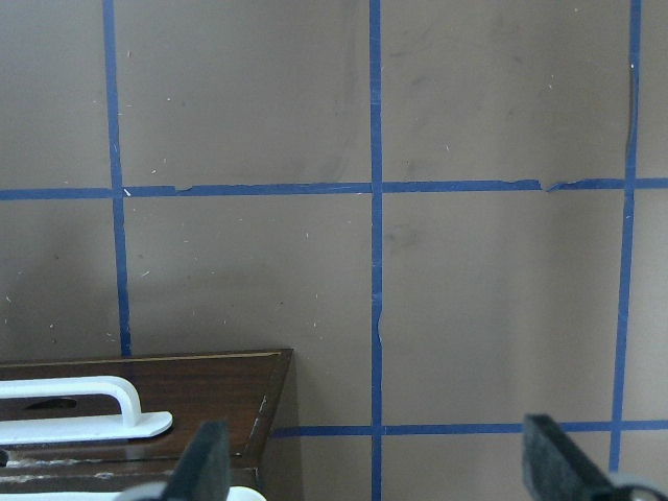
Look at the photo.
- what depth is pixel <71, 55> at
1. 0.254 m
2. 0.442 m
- 2. 0.442 m
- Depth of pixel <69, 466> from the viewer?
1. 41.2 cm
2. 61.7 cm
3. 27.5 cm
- 3. 27.5 cm
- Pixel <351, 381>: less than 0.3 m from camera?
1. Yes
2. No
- 2. No
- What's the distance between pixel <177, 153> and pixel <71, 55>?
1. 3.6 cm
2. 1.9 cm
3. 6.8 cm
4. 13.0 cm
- 4. 13.0 cm
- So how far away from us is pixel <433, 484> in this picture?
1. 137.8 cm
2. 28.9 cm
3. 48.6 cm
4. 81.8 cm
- 3. 48.6 cm
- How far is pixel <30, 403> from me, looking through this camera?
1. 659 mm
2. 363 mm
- 2. 363 mm
